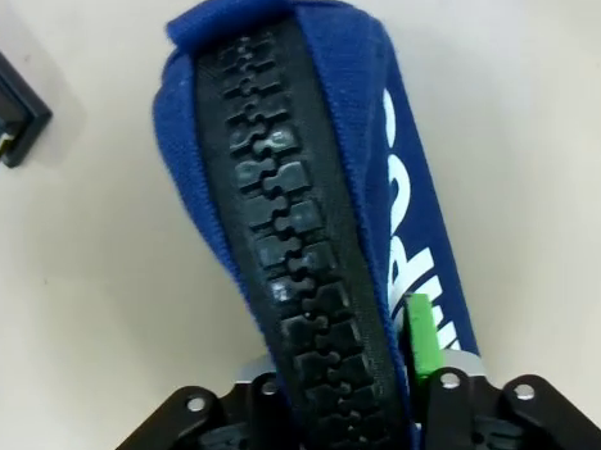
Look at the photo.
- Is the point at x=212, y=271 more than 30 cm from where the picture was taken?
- No.
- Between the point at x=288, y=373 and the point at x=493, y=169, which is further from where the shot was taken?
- The point at x=493, y=169.
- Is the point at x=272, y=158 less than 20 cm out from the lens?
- Yes.
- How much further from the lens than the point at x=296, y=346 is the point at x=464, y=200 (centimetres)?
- 9.1 cm.
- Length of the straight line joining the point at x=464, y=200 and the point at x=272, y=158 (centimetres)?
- 11.8 cm.
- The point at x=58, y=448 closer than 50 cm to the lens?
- Yes.
